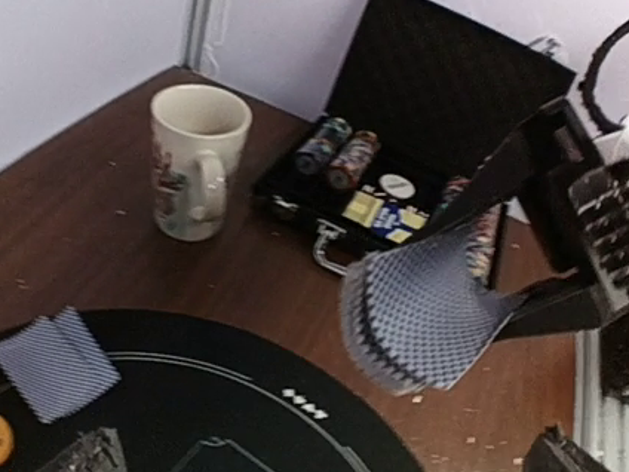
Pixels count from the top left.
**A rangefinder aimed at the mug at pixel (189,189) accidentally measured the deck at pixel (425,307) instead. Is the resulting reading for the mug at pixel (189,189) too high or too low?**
too low

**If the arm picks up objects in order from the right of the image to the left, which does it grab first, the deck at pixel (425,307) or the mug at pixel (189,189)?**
the deck

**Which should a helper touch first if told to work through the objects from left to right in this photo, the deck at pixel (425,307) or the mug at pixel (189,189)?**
the mug

